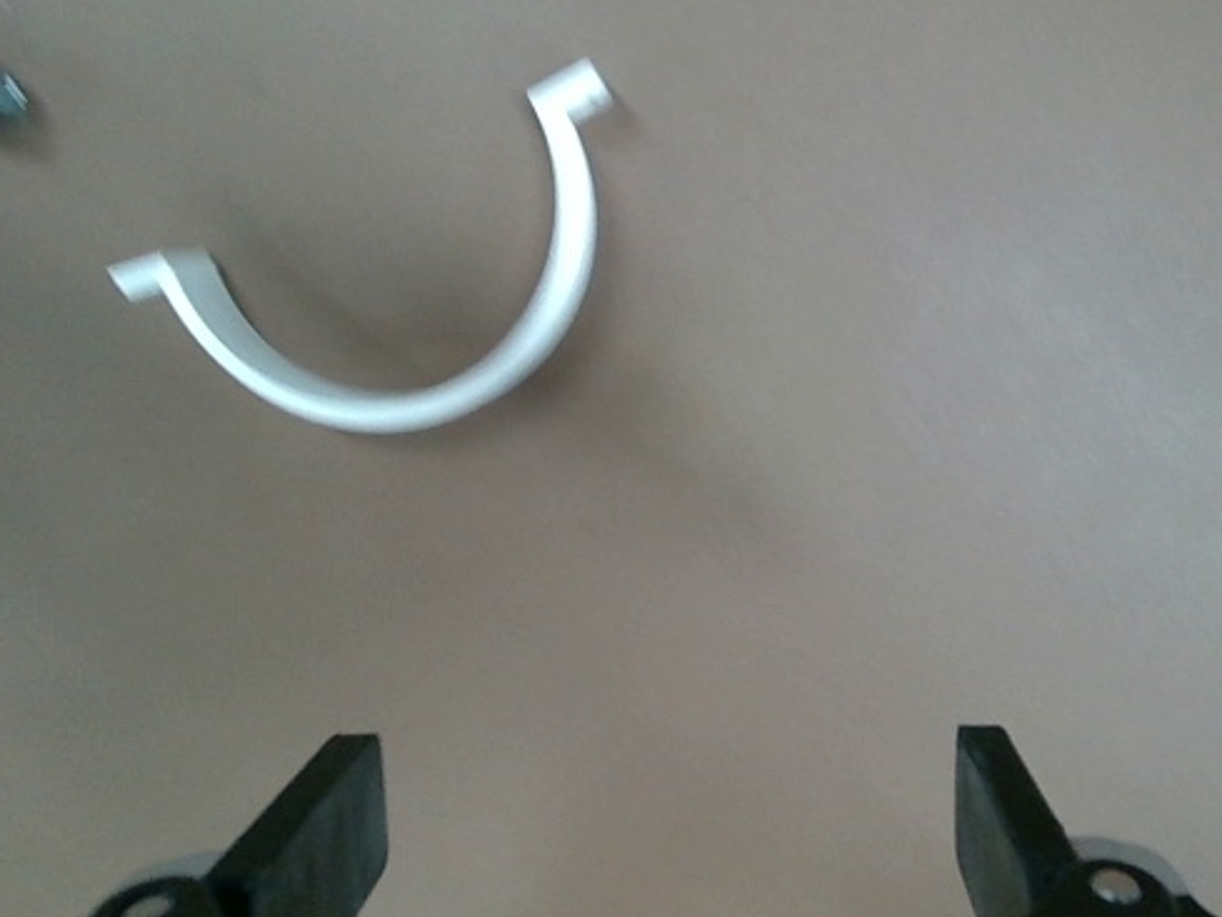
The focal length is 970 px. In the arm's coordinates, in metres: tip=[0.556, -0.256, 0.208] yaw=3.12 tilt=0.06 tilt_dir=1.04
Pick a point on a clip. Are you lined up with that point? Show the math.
Clip: pixel (401, 413)
Going straight down, the gripper lands at: (725, 466)
Gap right in the picture ≈ -0.120 m
Gap up in the picture ≈ 0.025 m
Picture right, in the arm's axes = (cos(yaw), sin(yaw)) = (cos(3.12), sin(3.12)) = (-1.000, 0.022)
Picture up, in the arm's axes = (-sin(yaw), cos(yaw)) = (-0.022, -1.000)
Move = gap right * picture right + gap up * picture up = -0.120 * (-1.000, 0.022) + 0.025 * (-0.022, -1.000) = (0.119, -0.028) m
Goal = tip + move = (0.556, -0.256) + (0.119, -0.028) = (0.675, -0.284) m
Distance to move = sqrt(0.119^2 + (-0.028)^2) = 0.122 m
Lined up (within 0.02 m)? 0.122 >= 0.02, so no
